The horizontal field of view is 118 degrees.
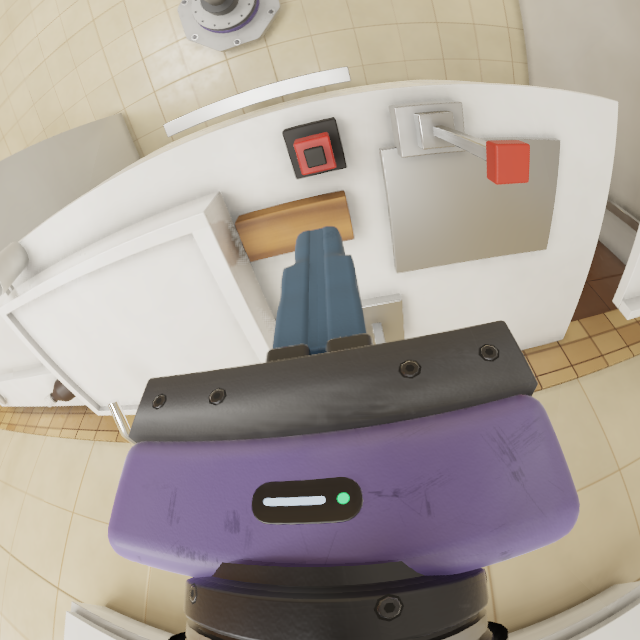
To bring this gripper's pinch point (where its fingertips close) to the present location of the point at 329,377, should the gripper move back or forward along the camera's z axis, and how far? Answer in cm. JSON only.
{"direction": "back", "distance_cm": 8.5}

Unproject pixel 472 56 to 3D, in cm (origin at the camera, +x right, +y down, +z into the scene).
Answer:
(59.2, -102.3, 79.3)

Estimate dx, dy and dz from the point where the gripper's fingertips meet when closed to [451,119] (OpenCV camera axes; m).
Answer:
(0.135, -0.175, 0.105)

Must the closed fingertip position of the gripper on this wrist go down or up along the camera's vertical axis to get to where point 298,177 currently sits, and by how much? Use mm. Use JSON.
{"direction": "up", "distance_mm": 129}

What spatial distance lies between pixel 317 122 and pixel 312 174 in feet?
0.201

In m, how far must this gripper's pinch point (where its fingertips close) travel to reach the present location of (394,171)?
0.246

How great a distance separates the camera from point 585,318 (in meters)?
0.576

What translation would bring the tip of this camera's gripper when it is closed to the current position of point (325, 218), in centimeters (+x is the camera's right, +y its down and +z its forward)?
(0.5, -8.9, 20.9)

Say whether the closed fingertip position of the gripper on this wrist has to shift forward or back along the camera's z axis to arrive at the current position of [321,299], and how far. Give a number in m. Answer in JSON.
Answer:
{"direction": "back", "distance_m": 0.049}

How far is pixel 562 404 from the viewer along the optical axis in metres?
0.465

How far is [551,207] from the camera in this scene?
0.346 meters

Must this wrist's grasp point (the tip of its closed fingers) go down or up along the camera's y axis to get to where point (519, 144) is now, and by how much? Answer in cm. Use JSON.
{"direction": "up", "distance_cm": 7.8}

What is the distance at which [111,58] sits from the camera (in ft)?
2.392

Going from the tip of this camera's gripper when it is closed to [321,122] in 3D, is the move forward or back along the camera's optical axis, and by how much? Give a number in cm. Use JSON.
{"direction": "forward", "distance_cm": 13.4}

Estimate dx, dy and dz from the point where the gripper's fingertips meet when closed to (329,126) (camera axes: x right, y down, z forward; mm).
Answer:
(9, -173, 137)

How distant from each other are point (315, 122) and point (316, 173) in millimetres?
60

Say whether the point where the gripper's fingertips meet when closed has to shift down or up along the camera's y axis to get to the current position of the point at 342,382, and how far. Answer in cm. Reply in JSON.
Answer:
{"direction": "down", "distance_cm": 4.6}

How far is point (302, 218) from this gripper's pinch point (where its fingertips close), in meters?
0.228

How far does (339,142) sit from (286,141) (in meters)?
0.058

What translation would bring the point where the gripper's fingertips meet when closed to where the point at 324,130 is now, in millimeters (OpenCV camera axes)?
(3, -170, 140)
